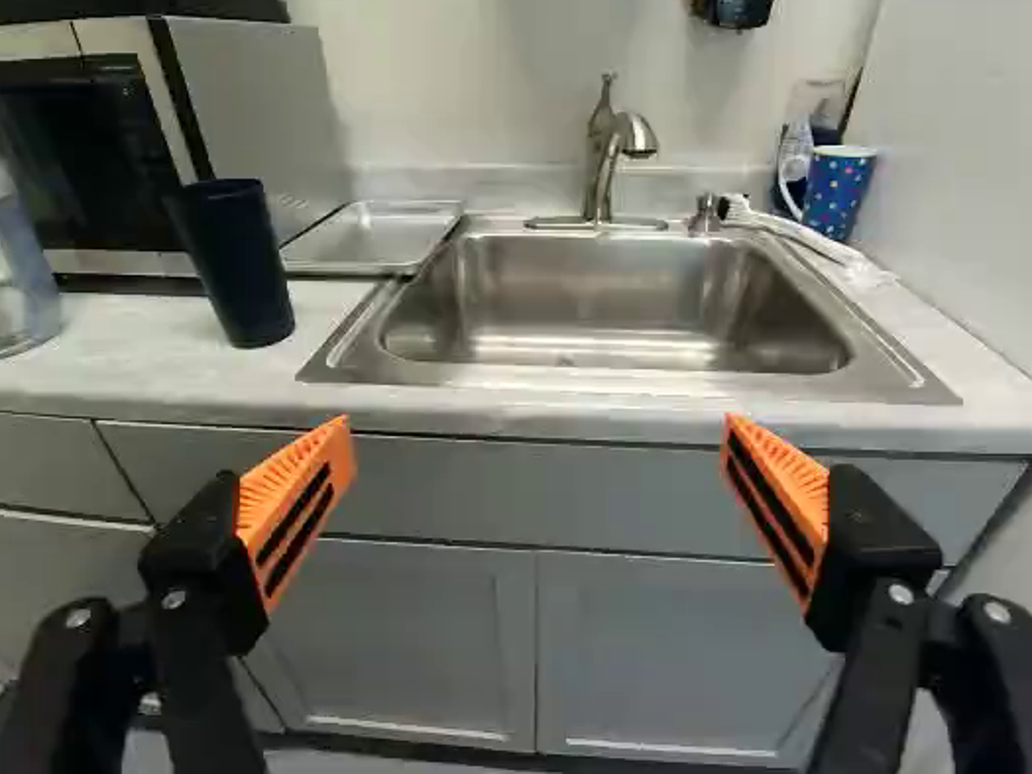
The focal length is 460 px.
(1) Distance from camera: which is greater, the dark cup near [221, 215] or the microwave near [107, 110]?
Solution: The microwave
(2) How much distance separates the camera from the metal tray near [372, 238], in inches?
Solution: About 29.3 inches
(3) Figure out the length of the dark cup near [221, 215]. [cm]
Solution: About 16.9 centimeters
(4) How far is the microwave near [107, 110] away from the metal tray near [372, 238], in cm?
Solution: About 34.0 centimeters
